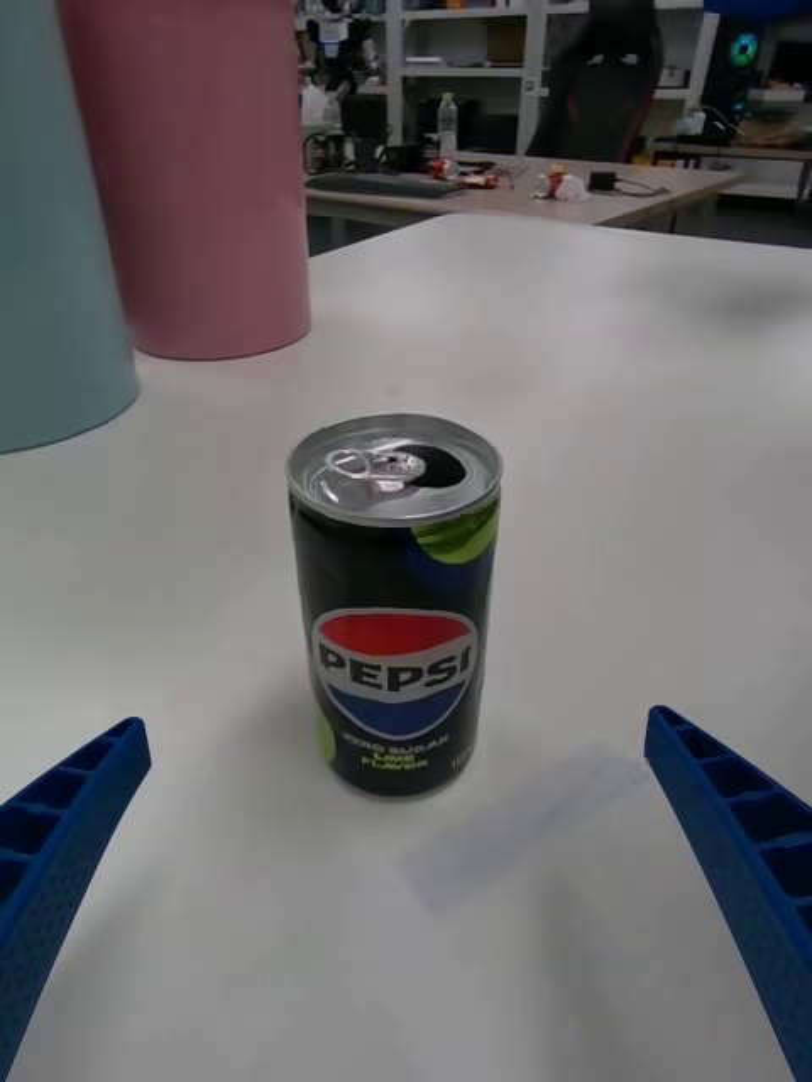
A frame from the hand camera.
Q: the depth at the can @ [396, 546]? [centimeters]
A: The depth is 14.5 cm.
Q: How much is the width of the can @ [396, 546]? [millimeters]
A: About 48 mm across.
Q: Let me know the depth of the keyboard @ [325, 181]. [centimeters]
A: Approximately 182.2 cm.
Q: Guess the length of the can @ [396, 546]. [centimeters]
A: I'd put the can @ [396, 546] at 11.3 cm.
